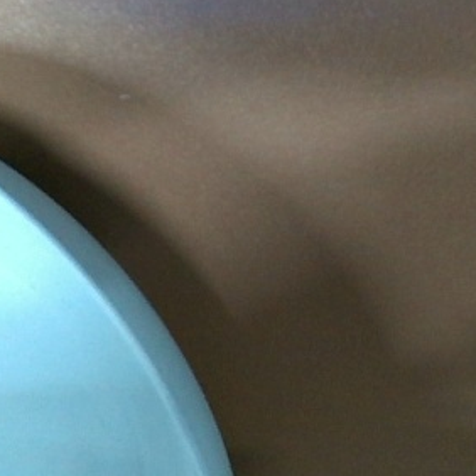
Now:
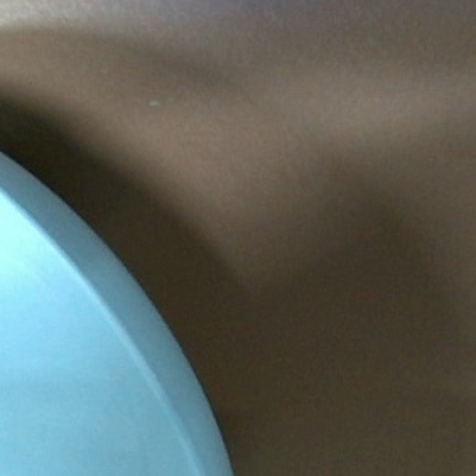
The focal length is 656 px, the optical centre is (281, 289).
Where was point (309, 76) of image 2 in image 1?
[290, 81]
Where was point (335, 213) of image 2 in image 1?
[320, 229]
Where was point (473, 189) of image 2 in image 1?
[472, 206]
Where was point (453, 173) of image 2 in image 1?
[450, 187]
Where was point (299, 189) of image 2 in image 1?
[281, 204]
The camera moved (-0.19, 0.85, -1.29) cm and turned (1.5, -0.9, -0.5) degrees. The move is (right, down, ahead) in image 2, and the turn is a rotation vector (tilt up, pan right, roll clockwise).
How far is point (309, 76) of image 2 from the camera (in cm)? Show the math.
In image 1: (290, 81)
Lens distortion: small
Corrected for the turn = (290, 81) rotated by (-1.5, 0.9, 0.5) degrees = (302, 100)
Disparity in y = 100 - 76 = 24 px
Pixels from centre = 100 - 289 = -189 px
Depth = (focal length * move down - pixels from centre * move ahead) / disparity = (656 * 0.85 - (-189) * (-1.29)) / 24 = (557.6 - 243.81) / 24 = 313.79 / 24 = 13.1 cm
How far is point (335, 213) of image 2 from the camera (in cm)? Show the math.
In image 1: (320, 229)
Lens distortion: small
Corrected for the turn = (320, 229) rotated by (-1.5, 0.9, 0.5) degrees = (331, 247)
Disparity in y = 247 - 213 = 34 px
Pixels from centre = 247 - 289 = -42 px
Depth = (focal length * move down - pixels from centre * move ahead) / disparity = (656 * 0.85 - (-42) * (-1.29)) / 34 = (557.6 - 54.18) / 34 = 503.42 / 34 = 14.8 cm
